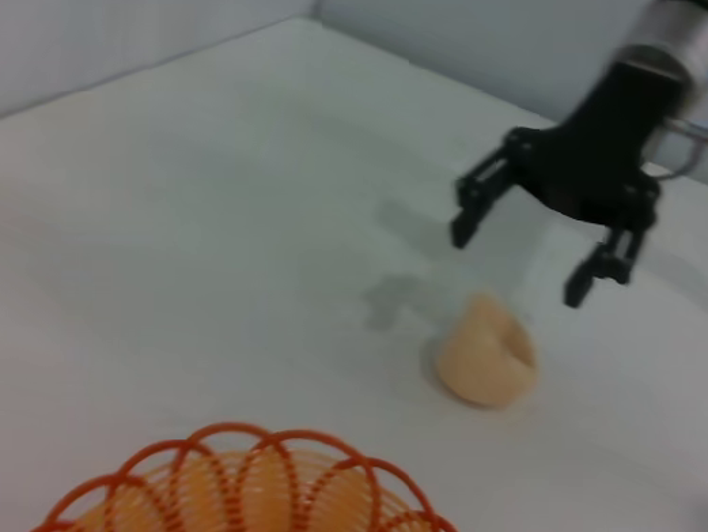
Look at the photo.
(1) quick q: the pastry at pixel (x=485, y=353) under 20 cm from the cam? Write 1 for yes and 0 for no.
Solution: 0
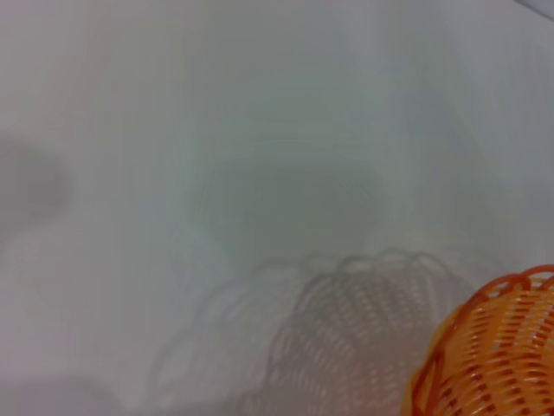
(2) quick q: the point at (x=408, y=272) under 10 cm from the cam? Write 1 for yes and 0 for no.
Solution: 0
